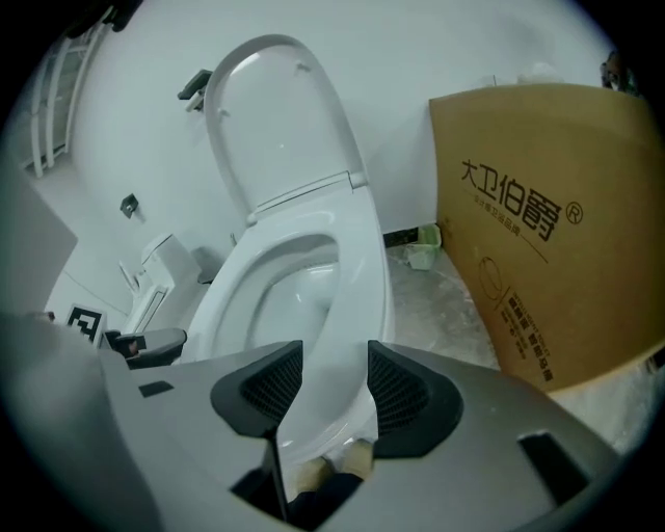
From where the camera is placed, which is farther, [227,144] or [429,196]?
[429,196]

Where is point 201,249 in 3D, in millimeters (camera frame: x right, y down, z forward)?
(-973, -118, 967)

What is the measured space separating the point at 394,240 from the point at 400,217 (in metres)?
0.14

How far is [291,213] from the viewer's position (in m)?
0.40

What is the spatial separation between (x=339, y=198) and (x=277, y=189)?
0.20 m

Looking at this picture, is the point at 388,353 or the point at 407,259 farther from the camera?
the point at 407,259

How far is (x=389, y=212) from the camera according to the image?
28.79 inches

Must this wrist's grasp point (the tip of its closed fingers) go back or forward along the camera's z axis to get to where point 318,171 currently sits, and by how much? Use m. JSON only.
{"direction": "forward", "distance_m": 0.287}

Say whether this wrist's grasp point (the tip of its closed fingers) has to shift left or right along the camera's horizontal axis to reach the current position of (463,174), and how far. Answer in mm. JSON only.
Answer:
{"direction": "right", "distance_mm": 417}

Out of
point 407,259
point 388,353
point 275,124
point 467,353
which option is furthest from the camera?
point 407,259

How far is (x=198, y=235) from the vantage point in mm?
877

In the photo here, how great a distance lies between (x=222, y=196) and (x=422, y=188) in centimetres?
98.8

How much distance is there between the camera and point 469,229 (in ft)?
1.44

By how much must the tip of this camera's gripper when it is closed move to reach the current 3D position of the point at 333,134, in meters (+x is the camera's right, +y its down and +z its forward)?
(0.007, -0.386, 0.227)

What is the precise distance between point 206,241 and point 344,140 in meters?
1.08

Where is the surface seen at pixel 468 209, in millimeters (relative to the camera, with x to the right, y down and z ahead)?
(448, -187, 413)

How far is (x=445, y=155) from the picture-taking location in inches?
17.14

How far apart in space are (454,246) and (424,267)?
0.17 m

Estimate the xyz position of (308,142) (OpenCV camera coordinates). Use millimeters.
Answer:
(-65, -323, 351)

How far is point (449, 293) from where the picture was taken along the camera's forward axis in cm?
56.0

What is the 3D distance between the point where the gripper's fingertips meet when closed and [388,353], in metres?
0.05

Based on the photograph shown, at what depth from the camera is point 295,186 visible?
0.42 metres

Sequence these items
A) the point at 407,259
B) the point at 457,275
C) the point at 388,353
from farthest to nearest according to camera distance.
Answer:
1. the point at 407,259
2. the point at 457,275
3. the point at 388,353

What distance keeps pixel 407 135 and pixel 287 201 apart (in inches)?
21.26

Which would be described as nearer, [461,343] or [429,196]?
[461,343]

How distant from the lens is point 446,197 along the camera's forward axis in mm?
552

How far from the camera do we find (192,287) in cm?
76.6
